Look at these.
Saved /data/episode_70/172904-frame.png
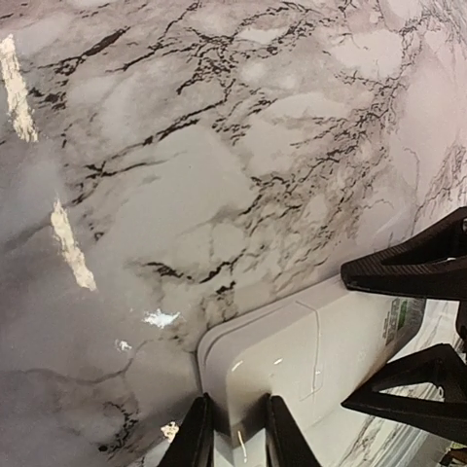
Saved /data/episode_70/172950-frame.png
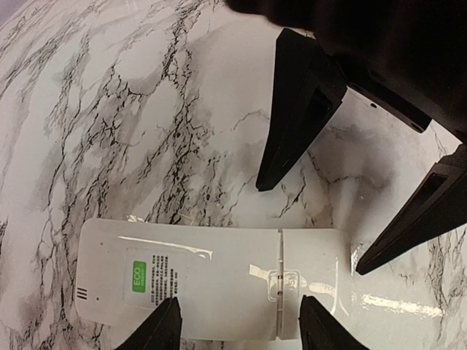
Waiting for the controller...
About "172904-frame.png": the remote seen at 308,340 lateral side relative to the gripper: right
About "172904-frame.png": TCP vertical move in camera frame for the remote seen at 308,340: up
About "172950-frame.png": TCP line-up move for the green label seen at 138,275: 5 centimeters to the left, 0 centimeters up
